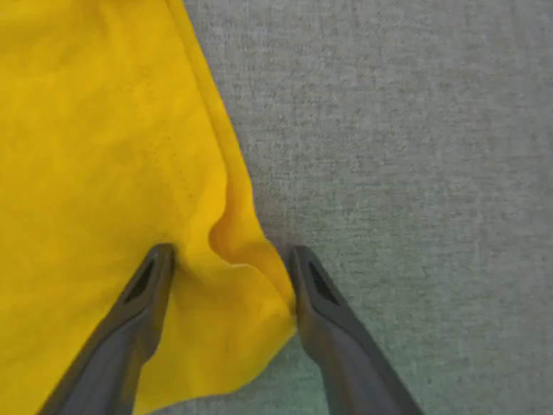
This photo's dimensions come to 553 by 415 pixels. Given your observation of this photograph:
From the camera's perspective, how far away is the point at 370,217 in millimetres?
109

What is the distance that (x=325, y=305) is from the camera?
0.080 meters

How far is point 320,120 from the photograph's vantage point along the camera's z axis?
0.109m

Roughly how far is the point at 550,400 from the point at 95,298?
5.52 inches

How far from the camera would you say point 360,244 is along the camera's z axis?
0.108 meters

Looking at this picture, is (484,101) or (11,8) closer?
(11,8)

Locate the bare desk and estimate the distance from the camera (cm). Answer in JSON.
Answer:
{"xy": [490, 168], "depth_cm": 11.9}

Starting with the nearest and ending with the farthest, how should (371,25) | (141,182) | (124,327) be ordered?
(124,327)
(141,182)
(371,25)

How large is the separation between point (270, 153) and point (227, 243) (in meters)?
0.029

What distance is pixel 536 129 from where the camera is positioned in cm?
12.7

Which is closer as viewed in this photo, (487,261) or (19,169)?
(19,169)

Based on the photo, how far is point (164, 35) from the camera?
0.097 meters

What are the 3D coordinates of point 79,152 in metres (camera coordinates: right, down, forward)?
(-0.053, -0.015, 0.089)

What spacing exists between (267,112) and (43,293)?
8.0cm

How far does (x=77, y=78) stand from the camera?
92 mm

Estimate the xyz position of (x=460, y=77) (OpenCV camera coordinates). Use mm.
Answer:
(59, -42, 121)

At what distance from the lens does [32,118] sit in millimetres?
88
